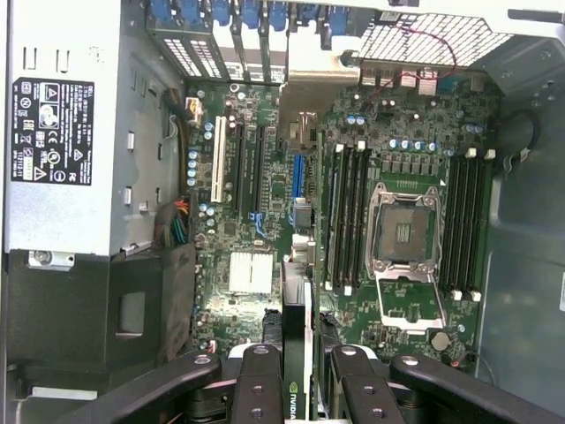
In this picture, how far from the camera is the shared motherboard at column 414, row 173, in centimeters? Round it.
Close to 36 cm.

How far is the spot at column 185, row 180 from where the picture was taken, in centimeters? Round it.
About 36 cm from the camera.

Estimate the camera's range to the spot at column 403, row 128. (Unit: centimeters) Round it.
About 36 cm.

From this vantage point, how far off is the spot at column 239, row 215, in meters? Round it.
It's 0.36 m away.

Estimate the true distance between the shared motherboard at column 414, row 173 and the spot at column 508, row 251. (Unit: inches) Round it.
Around 5 in, point to point.

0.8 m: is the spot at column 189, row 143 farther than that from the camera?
no

